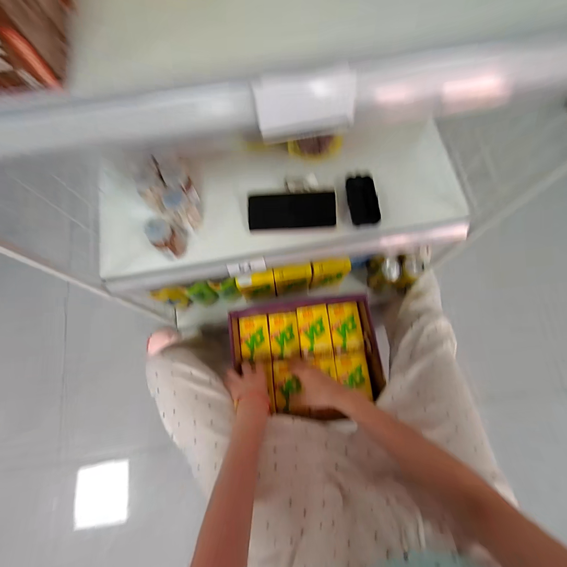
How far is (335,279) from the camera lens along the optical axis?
834 mm

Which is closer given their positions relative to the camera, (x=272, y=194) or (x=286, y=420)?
(x=286, y=420)

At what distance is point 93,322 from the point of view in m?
1.05

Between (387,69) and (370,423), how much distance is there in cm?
69.6

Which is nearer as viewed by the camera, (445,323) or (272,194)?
(272,194)

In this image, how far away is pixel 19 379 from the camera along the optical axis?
3.315ft

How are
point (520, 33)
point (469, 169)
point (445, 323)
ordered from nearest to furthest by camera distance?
point (520, 33) < point (469, 169) < point (445, 323)

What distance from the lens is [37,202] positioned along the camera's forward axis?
44.1 cm

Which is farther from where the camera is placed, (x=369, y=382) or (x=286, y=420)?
(x=369, y=382)

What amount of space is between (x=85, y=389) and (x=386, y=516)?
104.5 centimetres

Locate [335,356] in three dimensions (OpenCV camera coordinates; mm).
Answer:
(110, 155, 633)

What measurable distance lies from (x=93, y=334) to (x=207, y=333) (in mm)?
499

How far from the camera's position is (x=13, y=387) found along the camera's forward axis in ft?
3.35

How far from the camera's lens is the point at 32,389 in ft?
3.34

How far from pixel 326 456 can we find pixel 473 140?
0.60 m

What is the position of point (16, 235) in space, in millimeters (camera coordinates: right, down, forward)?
(-366, -66, 411)

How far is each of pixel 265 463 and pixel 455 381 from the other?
14.45 inches

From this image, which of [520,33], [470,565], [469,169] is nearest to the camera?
[470,565]

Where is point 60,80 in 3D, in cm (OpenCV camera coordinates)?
(-15.5, -14.1, 20.9)

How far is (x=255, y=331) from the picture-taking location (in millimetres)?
686

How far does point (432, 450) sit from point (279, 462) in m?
0.21

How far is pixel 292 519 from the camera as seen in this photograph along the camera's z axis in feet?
1.30

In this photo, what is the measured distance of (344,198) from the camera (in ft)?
1.88
